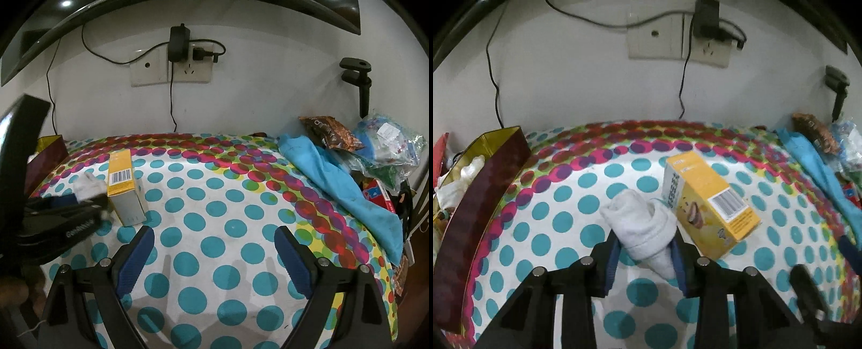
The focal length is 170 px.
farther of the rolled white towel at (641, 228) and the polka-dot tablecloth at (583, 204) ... the polka-dot tablecloth
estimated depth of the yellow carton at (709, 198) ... 106 mm
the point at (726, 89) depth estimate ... 239 mm
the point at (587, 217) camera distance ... 155 mm
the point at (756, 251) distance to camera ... 124 mm
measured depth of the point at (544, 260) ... 121 mm
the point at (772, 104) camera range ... 245 mm
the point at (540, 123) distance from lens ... 276 mm
